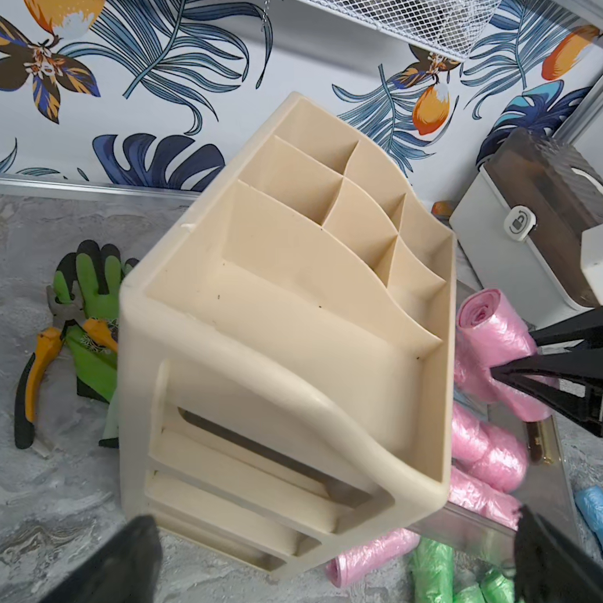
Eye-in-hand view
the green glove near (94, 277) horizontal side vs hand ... left
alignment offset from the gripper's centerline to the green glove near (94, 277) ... left: 0.268 m, down: 0.068 m
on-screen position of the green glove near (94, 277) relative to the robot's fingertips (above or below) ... above
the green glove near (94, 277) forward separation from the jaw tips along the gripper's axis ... 0.336 m
